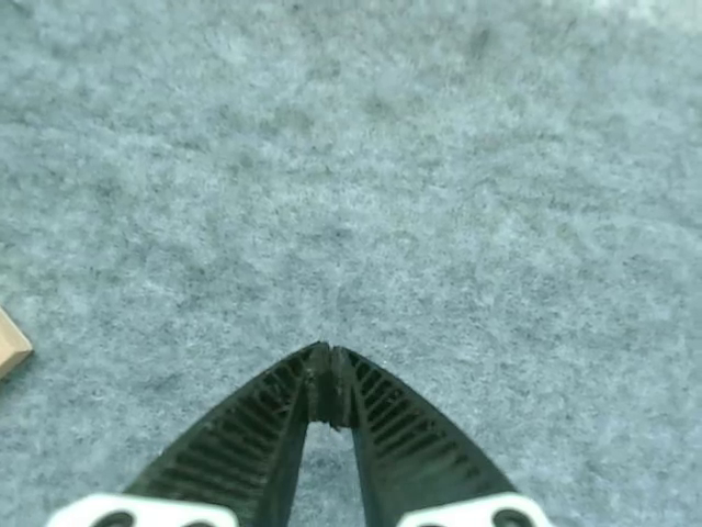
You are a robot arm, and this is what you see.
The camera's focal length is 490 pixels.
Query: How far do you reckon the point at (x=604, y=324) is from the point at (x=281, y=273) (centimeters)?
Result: 10.0
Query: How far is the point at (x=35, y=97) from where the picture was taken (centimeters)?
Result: 15.0
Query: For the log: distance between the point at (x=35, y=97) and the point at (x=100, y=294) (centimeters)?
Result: 6.4
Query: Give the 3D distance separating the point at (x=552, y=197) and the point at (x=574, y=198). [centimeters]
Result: 0.7
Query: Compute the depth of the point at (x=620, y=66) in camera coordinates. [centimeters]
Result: 16.0
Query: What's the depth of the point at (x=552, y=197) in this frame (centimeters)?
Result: 15.5
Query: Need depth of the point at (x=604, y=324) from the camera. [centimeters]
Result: 15.2
